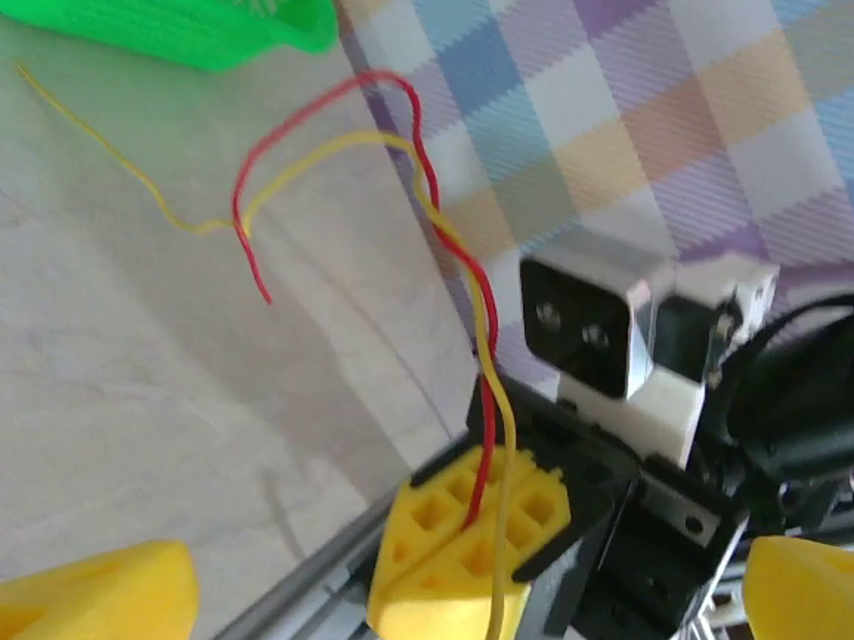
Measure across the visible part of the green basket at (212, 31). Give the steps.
Physical size ≈ 18.6 cm
Edges: (61, 31), (337, 31)
Apparent size = 337 - 61 = 276 px
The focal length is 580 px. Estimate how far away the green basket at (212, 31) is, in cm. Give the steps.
Depth = focal length * physical size / apparent size = 580 * 18.6 / 276 = 39.1 cm
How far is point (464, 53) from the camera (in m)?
0.717
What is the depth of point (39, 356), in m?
0.277
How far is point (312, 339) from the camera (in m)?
0.455
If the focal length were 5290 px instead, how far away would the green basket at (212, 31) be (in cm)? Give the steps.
Depth = focal length * physical size / apparent size = 5290 * 18.6 / 276 = 356.5 cm
